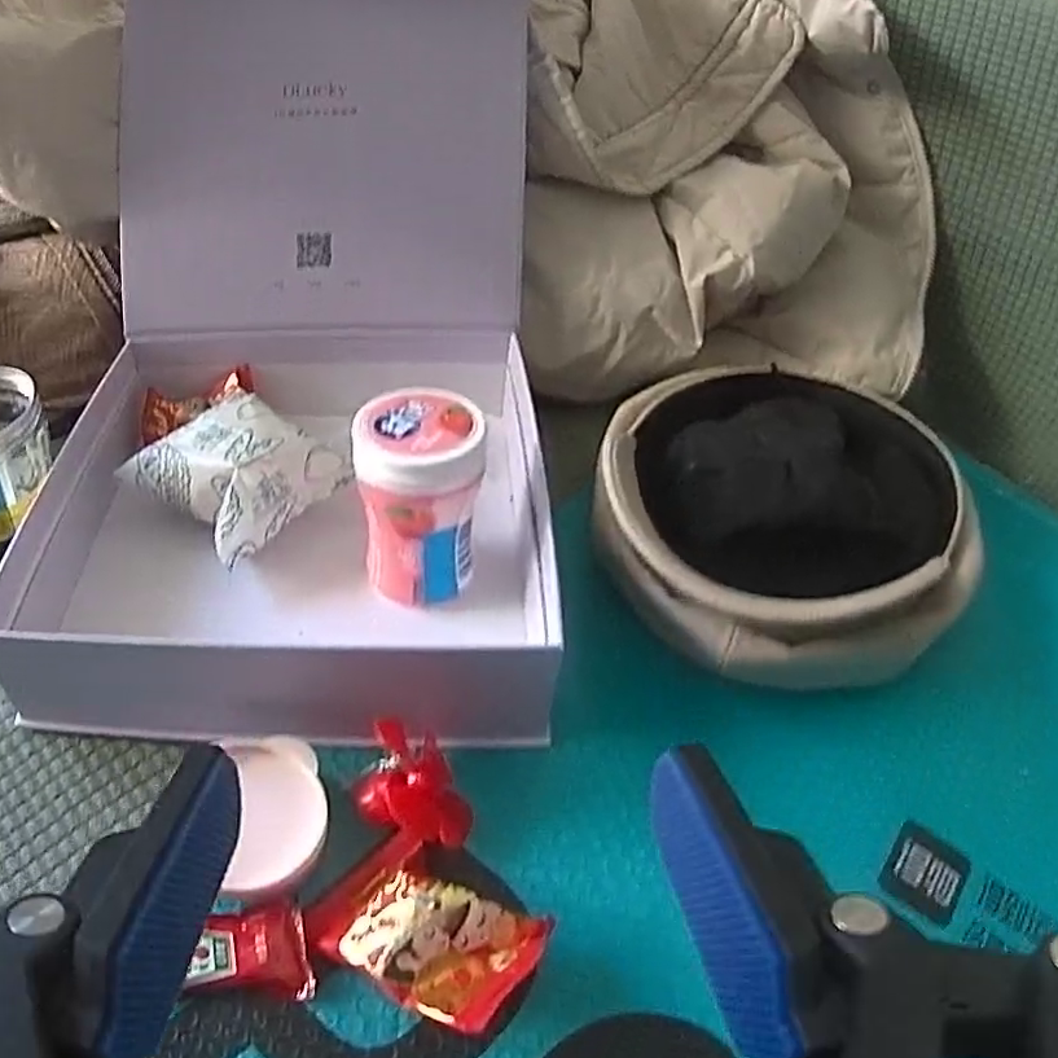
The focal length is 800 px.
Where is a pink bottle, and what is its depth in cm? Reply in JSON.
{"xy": [421, 497], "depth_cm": 30.2}
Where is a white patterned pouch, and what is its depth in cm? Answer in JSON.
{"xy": [233, 478], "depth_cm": 34.1}
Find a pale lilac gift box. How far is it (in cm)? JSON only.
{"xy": [272, 659], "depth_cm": 26.8}
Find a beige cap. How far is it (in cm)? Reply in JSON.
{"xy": [790, 530], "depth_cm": 31.0}
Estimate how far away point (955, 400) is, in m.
0.486
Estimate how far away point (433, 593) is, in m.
0.342
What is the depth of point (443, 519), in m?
0.315
